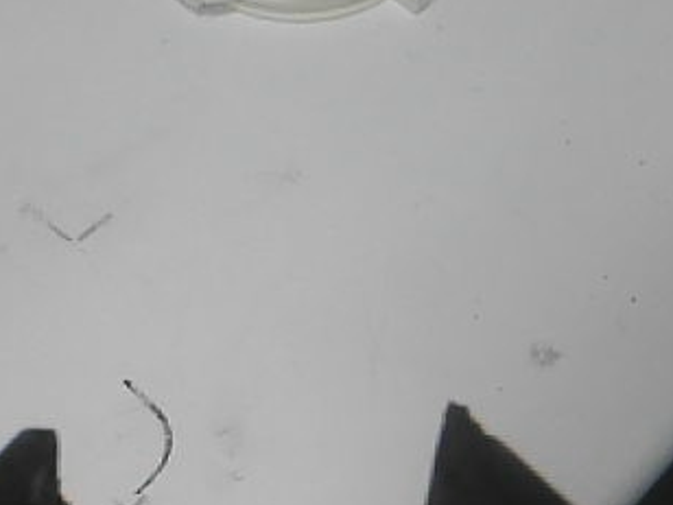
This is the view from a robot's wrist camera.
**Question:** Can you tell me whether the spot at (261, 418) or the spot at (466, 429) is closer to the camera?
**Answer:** the spot at (466, 429)

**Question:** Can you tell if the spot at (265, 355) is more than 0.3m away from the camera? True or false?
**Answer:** true

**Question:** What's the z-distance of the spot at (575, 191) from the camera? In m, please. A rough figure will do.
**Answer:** 0.43m

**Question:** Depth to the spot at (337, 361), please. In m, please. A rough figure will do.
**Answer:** 0.38m

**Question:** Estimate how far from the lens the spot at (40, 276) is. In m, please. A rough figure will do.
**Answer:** 0.40m

